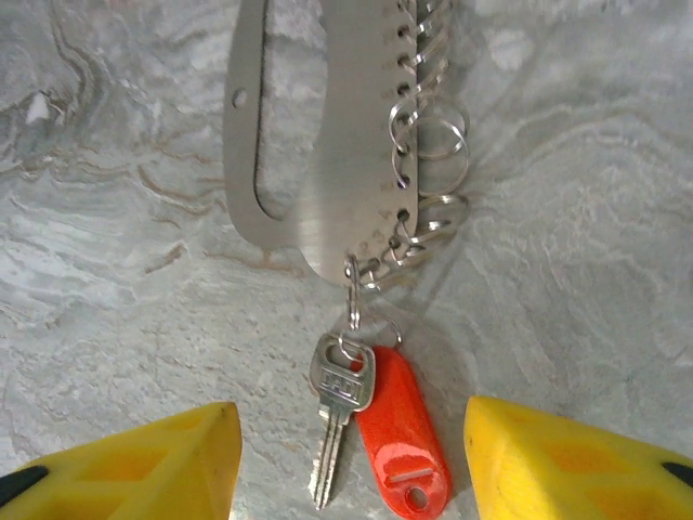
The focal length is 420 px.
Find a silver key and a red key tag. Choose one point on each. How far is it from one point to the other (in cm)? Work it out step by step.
Silver key: at (344, 390), depth ≈ 12.9 cm
Red key tag: at (401, 441), depth ≈ 11.7 cm
Offset across the image ≈ 1.9 cm
Depth offset = 12.9 - 11.7 = 1.2 cm
Total distance = √(offset across the image² + depth offset²) = √(1.9² + 1.2²) = 2.2 cm
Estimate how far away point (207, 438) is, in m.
0.08
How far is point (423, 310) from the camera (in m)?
0.12
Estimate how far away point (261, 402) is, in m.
0.15
